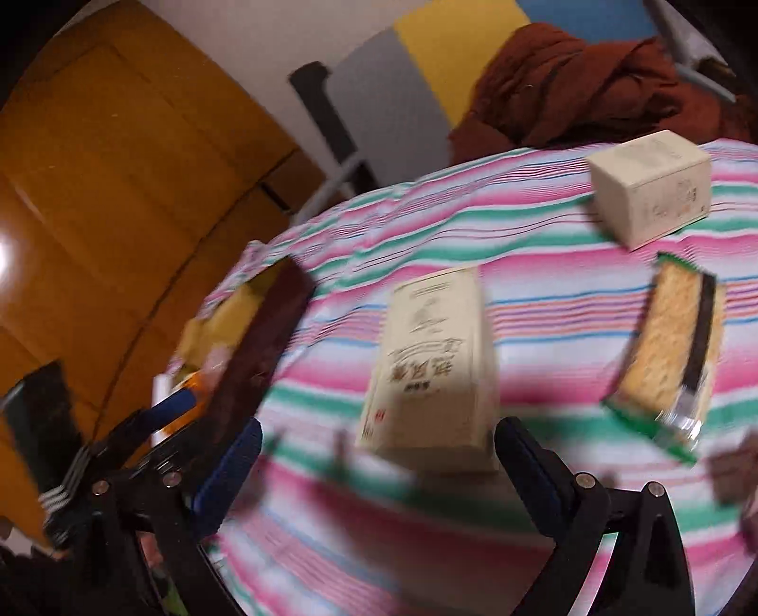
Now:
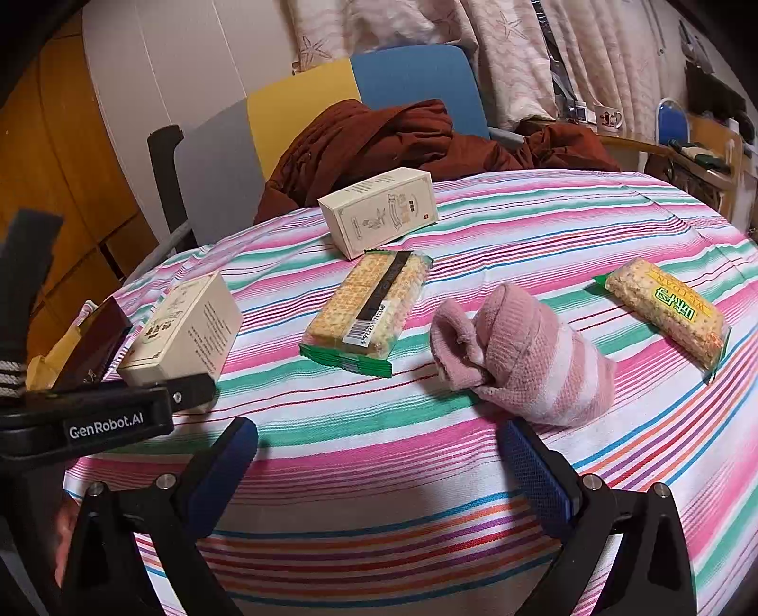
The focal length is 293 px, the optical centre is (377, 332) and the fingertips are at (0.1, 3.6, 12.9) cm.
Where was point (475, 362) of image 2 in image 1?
out of view
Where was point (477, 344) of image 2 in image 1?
out of view
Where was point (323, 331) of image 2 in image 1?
[643, 394]
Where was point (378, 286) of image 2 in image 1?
[696, 332]
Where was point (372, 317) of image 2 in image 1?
[697, 387]
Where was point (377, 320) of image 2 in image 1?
[702, 393]
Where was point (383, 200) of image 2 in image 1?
[673, 183]
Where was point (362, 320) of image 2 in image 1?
[688, 389]
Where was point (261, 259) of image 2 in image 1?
[498, 220]
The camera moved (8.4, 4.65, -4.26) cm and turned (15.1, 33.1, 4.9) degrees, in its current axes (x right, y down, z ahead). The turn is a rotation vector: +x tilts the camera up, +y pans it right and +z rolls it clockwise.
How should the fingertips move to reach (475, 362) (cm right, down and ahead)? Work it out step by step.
In image 1: out of view, so can't triangulate
Depth ≈ 11.1 cm
Right of the camera ≈ 3.9 cm
Down from the camera ≈ 1.2 cm
From the fingertips = (right, down, depth) - fingertips = (3.9, 1.2, 11.1) - (0.1, 3.6, 12.9) = (3.8, -2.4, -1.8) cm
Between the fingers? no
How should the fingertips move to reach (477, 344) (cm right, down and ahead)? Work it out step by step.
In image 1: out of view, so can't triangulate
Depth ≈ 11.2 cm
Right of the camera ≈ 4.0 cm
Down from the camera ≈ 0.5 cm
From the fingertips = (right, down, depth) - fingertips = (4.0, 0.5, 11.2) - (0.1, 3.6, 12.9) = (3.9, -3.1, -1.7) cm
Between the fingers? no
